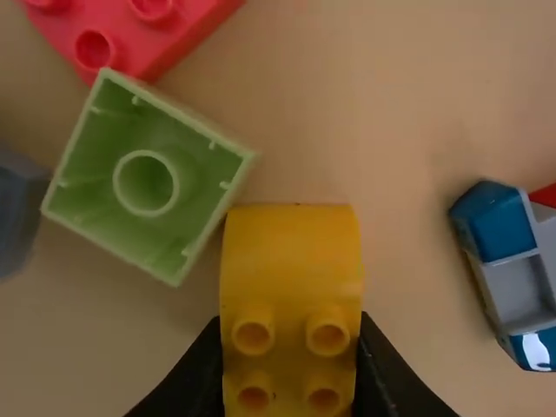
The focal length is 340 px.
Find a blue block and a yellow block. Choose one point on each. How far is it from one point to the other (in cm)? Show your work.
Blue block: at (489, 219), depth: about 7.6 cm
Yellow block: at (292, 277), depth: about 7.1 cm
Gap across the image: about 4.6 cm
Depth gap = 7.6 - 7.1 = 0.5 cm
Straight-line distance = sqrt(gap across the image^2 + depth gap^2) = sqrt(4.6^2 + 0.5^2) = 4.6 cm
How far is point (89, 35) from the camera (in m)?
0.073
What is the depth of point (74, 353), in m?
0.107
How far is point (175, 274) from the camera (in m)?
0.076
